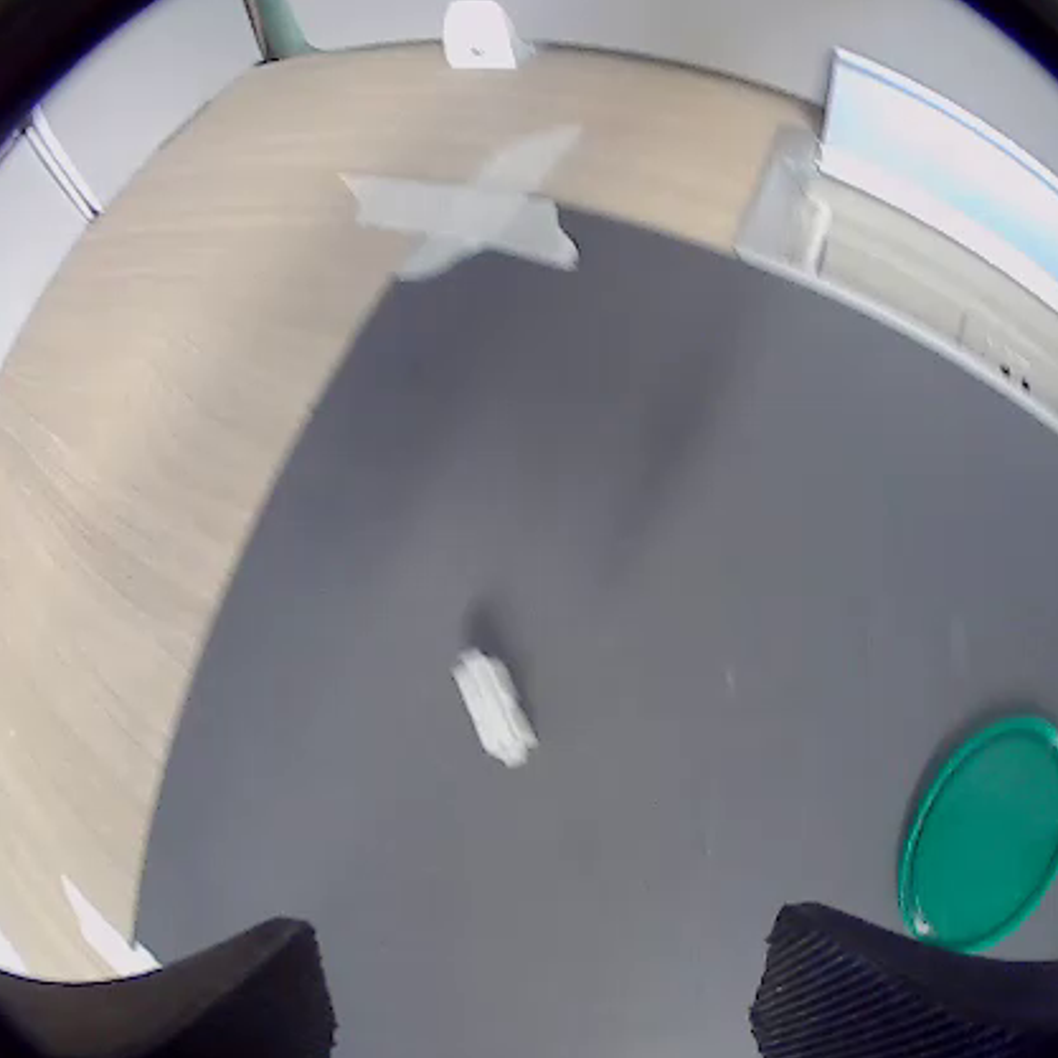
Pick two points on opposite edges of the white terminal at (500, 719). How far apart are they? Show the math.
True span ≈ 3.4 cm
Opposite edges: (470, 650), (519, 764)
Span in pixels = √((519 − 470)² + (764 − 650)²) = 124 px
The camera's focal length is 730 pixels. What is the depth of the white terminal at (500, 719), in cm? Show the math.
Depth = focal length × true span / span in pixels = 730 × 3.4 / 124 = 20.0 cm
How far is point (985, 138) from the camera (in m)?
0.17
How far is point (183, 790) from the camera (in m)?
0.21
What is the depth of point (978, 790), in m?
0.18
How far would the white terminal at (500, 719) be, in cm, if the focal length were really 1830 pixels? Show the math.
Depth = focal length × true span / span in pixels = 1830 × 3.4 / 124 = 50.2 cm
